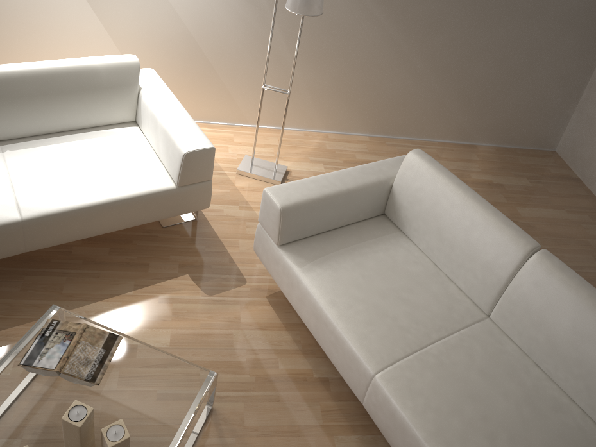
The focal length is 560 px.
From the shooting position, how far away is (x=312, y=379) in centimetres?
251

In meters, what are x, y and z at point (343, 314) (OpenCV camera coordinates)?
(0.18, 0.35, 2.29)

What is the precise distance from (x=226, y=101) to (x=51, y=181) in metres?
1.54

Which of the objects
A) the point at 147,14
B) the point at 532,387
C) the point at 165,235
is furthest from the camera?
the point at 147,14

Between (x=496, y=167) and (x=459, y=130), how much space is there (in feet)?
1.27

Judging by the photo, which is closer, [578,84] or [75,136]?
[75,136]

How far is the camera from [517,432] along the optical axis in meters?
2.02

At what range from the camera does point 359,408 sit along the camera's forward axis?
246cm

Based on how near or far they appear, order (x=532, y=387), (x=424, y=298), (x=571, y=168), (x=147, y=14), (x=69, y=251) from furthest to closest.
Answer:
1. (x=571, y=168)
2. (x=147, y=14)
3. (x=69, y=251)
4. (x=424, y=298)
5. (x=532, y=387)

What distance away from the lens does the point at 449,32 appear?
3.65 meters

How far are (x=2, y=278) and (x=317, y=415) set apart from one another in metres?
1.53

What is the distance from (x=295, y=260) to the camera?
2477 mm

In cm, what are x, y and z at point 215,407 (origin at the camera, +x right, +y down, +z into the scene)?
(-32, 71, 235)

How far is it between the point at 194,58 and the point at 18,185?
4.94 ft

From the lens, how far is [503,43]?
376 centimetres

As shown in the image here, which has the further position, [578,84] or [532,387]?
[578,84]

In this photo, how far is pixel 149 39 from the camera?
344cm

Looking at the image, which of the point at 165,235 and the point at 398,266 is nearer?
the point at 398,266

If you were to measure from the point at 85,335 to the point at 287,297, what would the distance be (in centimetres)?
85

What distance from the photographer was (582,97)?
4.12 meters

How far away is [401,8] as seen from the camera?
3498mm

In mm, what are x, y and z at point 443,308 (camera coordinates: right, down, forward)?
(595, 339, 2392)

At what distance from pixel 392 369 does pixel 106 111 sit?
1.92 m
